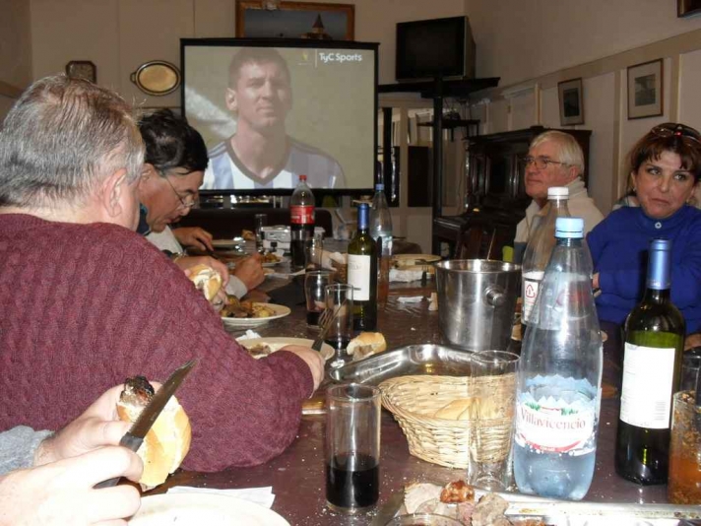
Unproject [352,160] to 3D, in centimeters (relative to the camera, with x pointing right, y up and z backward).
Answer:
(3, 117, -748)

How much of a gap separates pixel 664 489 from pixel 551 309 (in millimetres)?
269

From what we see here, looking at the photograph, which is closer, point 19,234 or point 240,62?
point 19,234

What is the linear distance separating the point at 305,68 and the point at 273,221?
1.80 metres

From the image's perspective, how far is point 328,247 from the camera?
364 cm

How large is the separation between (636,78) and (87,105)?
4.37 meters

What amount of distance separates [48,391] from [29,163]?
0.35 meters

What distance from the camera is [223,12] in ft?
24.3

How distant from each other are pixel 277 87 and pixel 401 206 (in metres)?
2.07

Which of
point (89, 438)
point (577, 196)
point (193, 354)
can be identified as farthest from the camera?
point (577, 196)

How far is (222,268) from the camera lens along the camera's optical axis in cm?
202

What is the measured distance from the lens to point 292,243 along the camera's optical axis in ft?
10.6

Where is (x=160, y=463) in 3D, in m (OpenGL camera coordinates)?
(-0.22, -0.23, -0.75)

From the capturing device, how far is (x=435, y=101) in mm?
6832

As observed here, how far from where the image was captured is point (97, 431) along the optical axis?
726 mm

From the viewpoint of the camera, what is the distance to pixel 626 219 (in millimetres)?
2572

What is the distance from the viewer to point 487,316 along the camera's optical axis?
129 cm

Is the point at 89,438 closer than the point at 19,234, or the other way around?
the point at 89,438

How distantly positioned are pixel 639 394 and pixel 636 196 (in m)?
1.97

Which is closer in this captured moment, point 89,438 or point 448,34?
point 89,438

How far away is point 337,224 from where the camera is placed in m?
4.69

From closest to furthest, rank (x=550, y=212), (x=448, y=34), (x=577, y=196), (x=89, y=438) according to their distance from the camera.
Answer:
(x=89, y=438) → (x=550, y=212) → (x=577, y=196) → (x=448, y=34)

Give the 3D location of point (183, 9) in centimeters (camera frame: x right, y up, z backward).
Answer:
(-185, 282, -734)
